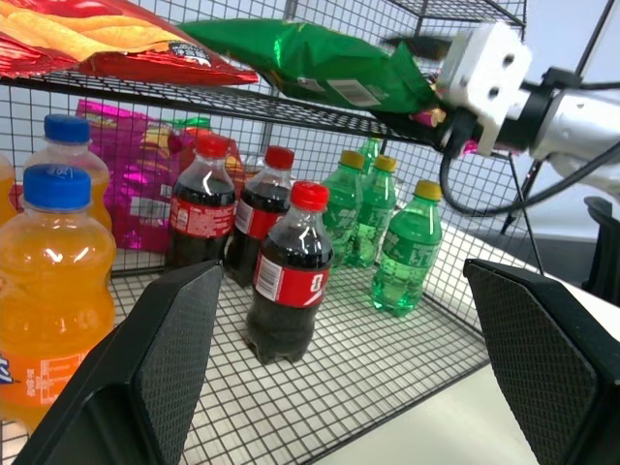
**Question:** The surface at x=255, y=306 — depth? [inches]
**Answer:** 12.4 in

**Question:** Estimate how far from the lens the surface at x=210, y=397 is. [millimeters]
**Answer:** 279 mm

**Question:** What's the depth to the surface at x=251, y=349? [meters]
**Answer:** 0.338 m

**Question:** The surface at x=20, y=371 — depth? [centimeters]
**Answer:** 19.8 cm

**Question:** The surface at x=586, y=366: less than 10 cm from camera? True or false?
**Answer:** true

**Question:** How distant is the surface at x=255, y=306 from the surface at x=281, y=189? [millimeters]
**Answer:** 128 mm

